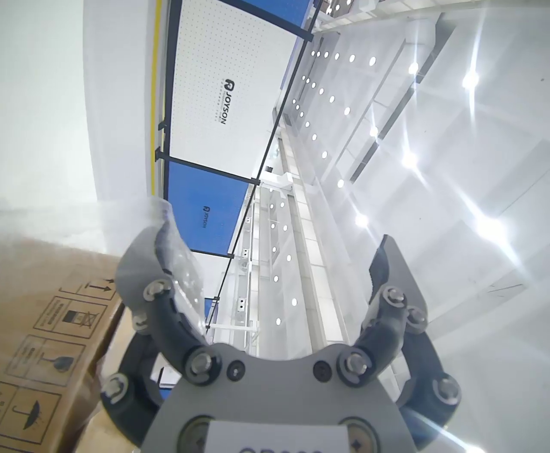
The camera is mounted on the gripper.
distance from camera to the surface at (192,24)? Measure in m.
~1.589 m

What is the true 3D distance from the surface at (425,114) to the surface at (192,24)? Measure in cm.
~510.9 cm

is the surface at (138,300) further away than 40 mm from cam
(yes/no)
yes

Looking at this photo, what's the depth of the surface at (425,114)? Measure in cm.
~453.8 cm

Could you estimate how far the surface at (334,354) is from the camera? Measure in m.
~0.064 m

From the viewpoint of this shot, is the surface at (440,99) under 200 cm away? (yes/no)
no

